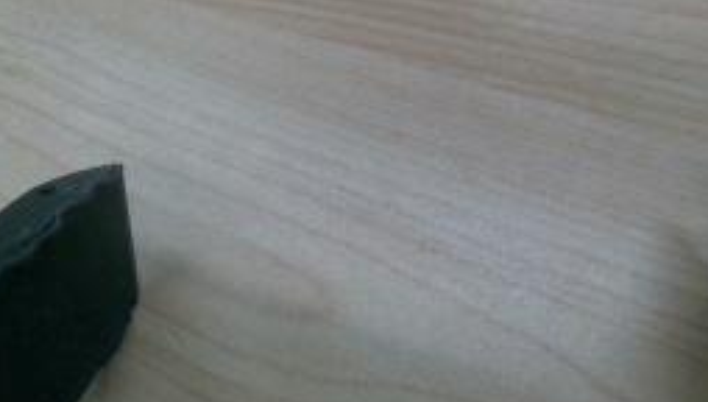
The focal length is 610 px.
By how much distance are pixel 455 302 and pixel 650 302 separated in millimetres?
31

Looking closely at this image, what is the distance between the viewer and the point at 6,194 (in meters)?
0.11

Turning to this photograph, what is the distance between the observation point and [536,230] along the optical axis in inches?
3.97

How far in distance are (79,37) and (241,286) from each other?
0.06 metres

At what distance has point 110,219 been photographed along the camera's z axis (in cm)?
8.0

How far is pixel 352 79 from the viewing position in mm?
113

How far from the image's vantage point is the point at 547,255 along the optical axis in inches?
3.91

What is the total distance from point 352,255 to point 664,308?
50 millimetres

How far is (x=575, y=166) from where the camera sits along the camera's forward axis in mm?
105

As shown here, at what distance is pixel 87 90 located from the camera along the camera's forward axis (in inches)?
4.50

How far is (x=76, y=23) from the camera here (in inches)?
4.74

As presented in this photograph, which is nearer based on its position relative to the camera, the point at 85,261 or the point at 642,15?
the point at 85,261

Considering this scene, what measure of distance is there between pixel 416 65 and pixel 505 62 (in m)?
0.02

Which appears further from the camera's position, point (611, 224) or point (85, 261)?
point (611, 224)

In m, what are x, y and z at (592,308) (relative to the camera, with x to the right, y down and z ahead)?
(0.038, 0.017, 0.096)

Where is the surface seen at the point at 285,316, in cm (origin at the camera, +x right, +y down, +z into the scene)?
(-1.1, 1.8, 9.8)

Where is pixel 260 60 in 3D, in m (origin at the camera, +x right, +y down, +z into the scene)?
(-0.018, -0.027, 0.116)

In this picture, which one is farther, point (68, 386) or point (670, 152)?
point (670, 152)

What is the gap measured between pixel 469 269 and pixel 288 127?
41mm

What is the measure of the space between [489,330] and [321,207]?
1.32 inches

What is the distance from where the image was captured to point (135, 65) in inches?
4.57
